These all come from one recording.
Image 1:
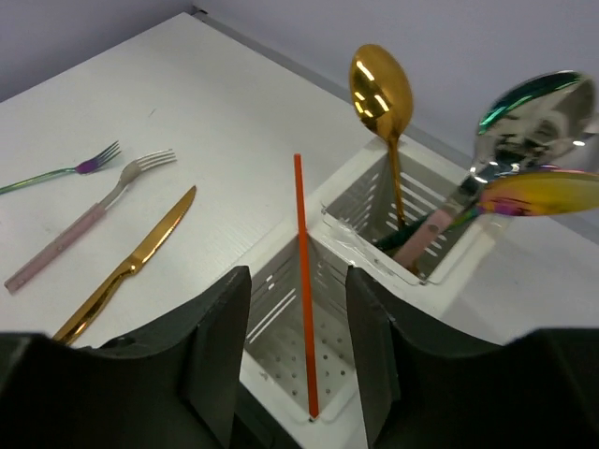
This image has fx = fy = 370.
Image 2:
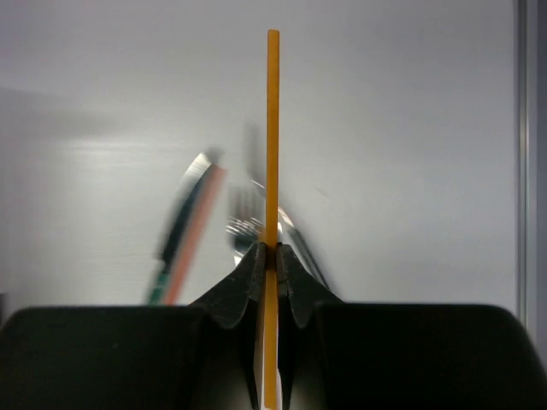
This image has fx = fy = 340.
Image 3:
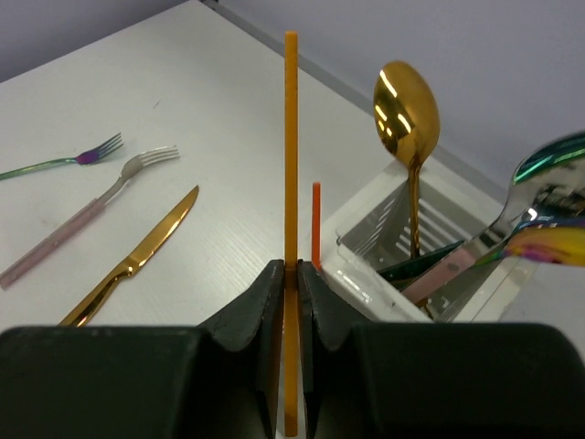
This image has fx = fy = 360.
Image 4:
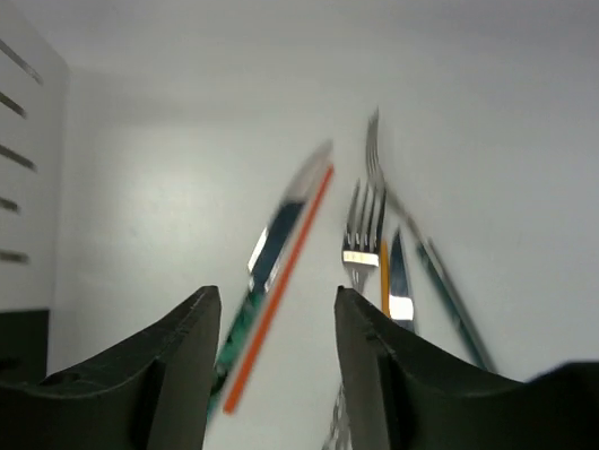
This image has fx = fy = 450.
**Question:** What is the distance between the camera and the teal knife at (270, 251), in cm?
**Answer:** Its depth is about 31.6 cm.

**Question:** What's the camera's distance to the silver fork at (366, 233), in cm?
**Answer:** About 31.8 cm.

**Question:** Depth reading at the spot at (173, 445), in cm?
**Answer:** Somewhere near 8.6 cm.

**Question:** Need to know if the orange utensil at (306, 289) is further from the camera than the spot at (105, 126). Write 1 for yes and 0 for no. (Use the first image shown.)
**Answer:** 0

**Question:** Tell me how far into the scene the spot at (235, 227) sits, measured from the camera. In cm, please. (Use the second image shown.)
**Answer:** It's about 30.5 cm away.

